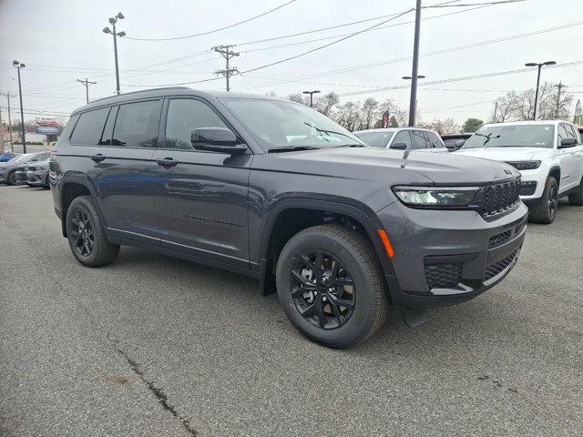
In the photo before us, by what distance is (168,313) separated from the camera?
3693mm

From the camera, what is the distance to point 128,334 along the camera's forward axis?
3.28 metres

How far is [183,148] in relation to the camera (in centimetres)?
383

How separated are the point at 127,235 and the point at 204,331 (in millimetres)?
1648

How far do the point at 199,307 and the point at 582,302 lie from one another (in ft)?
10.8

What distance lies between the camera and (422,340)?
3152 mm

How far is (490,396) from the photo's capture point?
246cm

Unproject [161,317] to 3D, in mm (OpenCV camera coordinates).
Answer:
(-1053, 802, 3617)

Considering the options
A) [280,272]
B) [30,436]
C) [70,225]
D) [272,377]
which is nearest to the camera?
[30,436]

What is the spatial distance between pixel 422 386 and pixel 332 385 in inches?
20.3

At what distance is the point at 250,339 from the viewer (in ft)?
10.5

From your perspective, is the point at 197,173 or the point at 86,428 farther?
the point at 197,173

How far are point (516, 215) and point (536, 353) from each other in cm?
93

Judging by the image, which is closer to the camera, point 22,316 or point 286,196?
point 286,196

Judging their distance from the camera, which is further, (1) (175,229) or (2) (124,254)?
(2) (124,254)

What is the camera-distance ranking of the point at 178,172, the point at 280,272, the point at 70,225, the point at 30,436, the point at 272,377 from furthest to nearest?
the point at 70,225 → the point at 178,172 → the point at 280,272 → the point at 272,377 → the point at 30,436

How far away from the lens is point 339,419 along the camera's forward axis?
7.46ft

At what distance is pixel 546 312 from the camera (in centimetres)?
363

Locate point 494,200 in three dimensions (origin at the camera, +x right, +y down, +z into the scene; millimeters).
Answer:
(1286, -113, 2828)

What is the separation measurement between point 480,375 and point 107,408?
2.14 meters

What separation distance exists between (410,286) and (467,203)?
60 cm

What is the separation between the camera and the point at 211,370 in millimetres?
2760

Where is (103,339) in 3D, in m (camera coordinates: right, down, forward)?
(-1.35, 0.87, 3.21)
